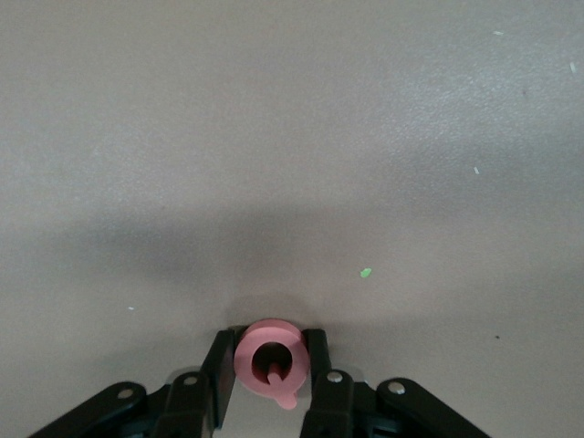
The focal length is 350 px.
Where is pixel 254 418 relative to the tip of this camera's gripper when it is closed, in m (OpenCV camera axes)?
(-0.008, 0.034, 0.002)

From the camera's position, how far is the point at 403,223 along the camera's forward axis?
5.87 inches

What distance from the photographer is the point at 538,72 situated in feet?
0.45

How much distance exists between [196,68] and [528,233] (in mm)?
155

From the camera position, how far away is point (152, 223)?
0.16 metres

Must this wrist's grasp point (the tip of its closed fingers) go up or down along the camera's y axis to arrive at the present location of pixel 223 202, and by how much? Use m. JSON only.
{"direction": "up", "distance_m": 0.068}

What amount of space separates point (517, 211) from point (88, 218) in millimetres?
188

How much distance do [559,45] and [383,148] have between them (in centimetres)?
7.7

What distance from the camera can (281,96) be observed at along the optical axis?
148mm

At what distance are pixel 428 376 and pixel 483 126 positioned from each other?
0.359 ft

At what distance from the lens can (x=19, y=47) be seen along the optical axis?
15.5 centimetres

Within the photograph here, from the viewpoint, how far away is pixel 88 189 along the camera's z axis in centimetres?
16.0

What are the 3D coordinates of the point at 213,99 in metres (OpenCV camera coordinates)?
(-0.035, -0.052, 0.150)

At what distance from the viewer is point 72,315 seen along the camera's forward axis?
0.551ft

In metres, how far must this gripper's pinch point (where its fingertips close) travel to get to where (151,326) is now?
0.06

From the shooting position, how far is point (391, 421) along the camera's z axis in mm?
101

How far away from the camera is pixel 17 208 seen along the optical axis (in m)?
0.16

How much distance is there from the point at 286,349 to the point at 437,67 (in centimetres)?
13.6

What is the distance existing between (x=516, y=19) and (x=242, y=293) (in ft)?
0.52

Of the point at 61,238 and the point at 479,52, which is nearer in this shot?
the point at 479,52

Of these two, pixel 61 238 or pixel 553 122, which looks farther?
pixel 61 238

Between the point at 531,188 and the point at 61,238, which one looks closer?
the point at 531,188

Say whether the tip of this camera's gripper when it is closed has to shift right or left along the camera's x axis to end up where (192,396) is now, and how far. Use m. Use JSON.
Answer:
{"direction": "left", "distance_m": 0.020}

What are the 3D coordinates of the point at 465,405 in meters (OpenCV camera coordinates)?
(0.076, 0.082, 0.155)

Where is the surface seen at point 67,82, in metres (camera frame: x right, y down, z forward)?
(-0.100, -0.061, 0.155)
